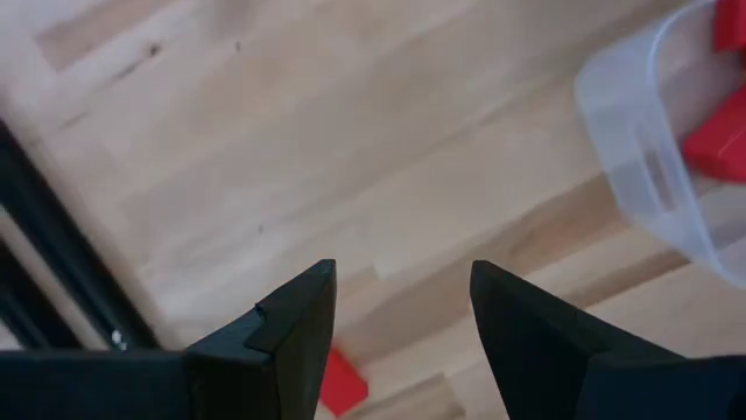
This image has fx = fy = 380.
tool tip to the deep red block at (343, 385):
20.3 centimeters
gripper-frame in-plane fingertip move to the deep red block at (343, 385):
left by 3.5 centimeters, down by 15.9 centimeters
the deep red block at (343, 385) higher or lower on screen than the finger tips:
lower
